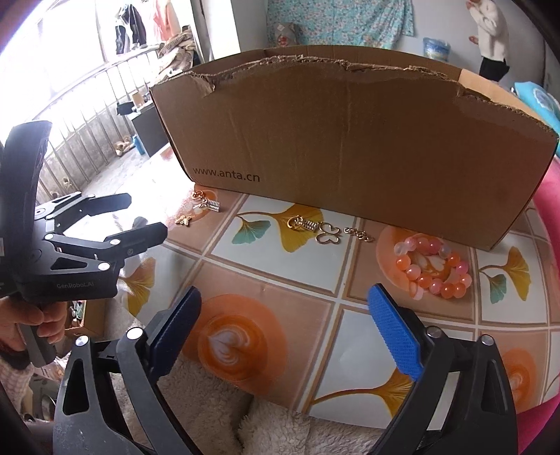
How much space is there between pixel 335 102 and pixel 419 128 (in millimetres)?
45

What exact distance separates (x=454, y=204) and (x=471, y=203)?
0.51 inches

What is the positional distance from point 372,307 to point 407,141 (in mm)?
95

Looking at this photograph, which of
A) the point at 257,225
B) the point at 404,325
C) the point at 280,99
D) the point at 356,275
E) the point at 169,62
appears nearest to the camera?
the point at 404,325

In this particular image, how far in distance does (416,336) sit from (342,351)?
0.048m

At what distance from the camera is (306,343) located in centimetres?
11.2

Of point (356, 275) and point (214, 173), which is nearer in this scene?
point (356, 275)

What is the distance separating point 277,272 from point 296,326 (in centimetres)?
3.9

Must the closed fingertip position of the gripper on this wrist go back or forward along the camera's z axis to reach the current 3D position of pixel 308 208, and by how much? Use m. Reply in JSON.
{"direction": "forward", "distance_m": 0.047}

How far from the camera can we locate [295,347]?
0.111 meters

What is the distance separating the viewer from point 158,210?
0.203 metres

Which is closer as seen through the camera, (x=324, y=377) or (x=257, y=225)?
(x=324, y=377)

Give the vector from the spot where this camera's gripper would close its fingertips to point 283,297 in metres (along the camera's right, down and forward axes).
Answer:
(-0.002, 0.005, 0.003)

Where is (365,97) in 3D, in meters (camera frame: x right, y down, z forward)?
(0.039, -0.065, 0.086)

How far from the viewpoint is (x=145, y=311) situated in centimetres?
13.3

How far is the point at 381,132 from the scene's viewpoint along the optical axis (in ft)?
0.320

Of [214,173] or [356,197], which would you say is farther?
[214,173]

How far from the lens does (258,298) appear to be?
13.4cm

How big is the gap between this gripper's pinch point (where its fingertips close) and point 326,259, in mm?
36

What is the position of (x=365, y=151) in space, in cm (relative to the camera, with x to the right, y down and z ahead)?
(4.5, -4.5, 11.1)

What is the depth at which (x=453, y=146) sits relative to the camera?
82 millimetres

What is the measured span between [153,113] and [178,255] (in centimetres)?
137.4

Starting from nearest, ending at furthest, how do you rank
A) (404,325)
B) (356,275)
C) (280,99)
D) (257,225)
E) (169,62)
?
(404,325), (280,99), (356,275), (257,225), (169,62)

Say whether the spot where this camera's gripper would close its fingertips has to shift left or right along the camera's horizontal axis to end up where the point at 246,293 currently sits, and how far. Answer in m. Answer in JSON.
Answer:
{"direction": "left", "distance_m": 0.027}

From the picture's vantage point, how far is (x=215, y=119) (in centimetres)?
13.0

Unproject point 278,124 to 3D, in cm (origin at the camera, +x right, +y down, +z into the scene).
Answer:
(-0.4, -6.3, 11.9)

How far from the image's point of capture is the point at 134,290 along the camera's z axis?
0.145m
